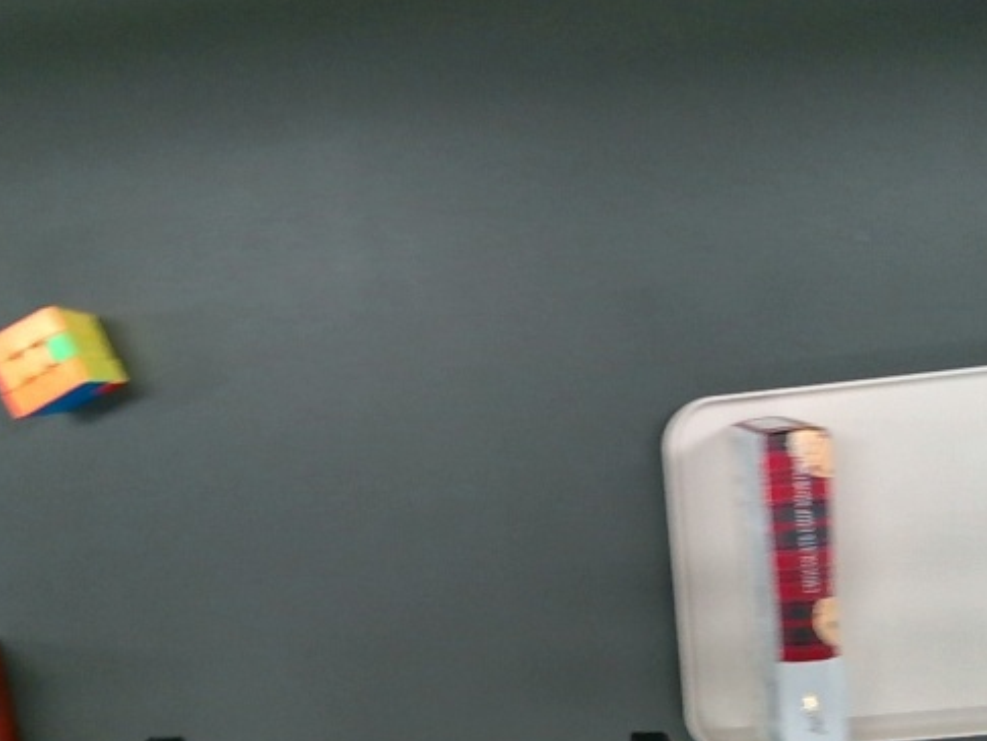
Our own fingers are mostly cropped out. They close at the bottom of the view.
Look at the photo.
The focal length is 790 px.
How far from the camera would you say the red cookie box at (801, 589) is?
Somewhere near 18.8 inches.
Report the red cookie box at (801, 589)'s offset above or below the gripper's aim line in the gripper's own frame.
You'd move 2.4 inches down.
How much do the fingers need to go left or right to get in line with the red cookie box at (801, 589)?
8.7 inches to the right, more or less.
